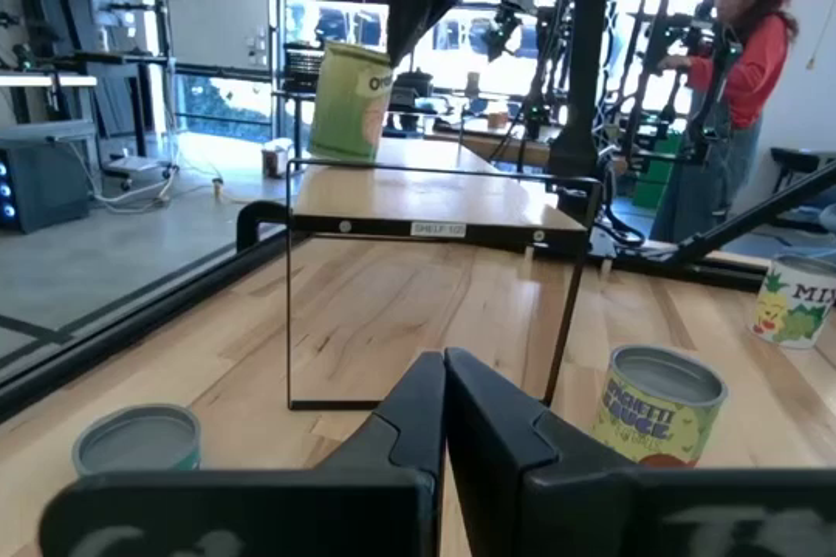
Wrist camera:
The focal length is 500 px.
Q1. How far ahead of the fingertips is the green can, measured along the gripper's pointing direction in centimeters?
A1. 36.3

Q2. Does the extended centerline of the gripper come within 3 cm of the green can? (Y/N)
A2. N

